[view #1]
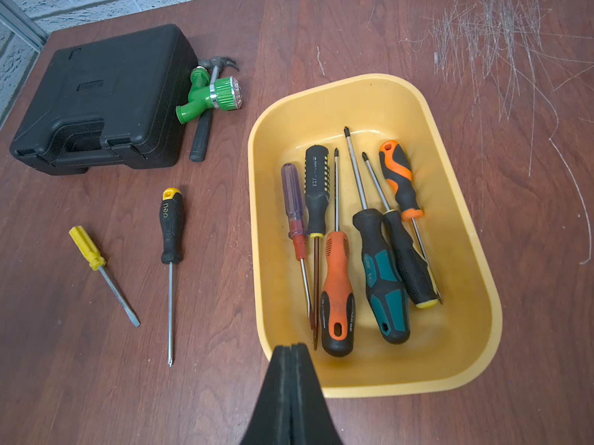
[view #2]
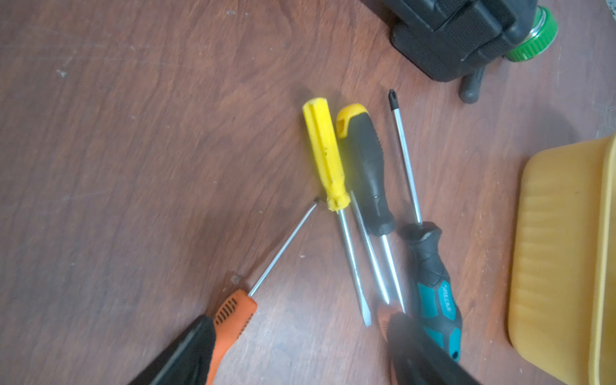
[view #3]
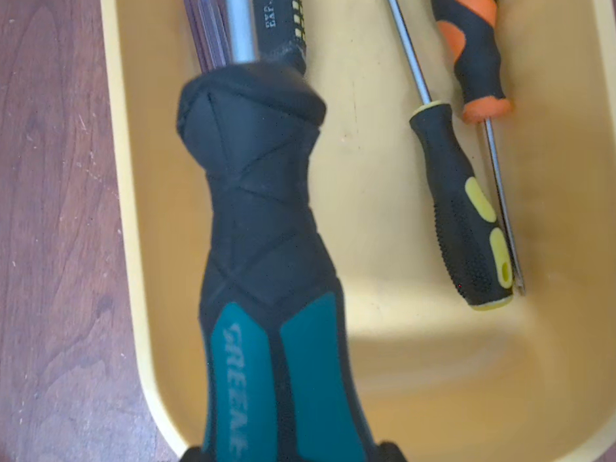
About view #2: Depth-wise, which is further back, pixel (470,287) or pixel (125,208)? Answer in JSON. {"result": "pixel (470,287)"}
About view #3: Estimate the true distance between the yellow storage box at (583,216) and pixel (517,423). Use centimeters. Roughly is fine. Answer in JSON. {"result_cm": 7}
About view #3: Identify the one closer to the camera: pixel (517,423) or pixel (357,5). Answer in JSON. {"result": "pixel (517,423)"}
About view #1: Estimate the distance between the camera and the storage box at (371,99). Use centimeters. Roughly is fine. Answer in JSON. {"result_cm": 25}
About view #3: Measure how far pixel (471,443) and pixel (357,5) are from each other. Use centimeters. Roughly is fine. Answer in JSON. {"result_cm": 18}
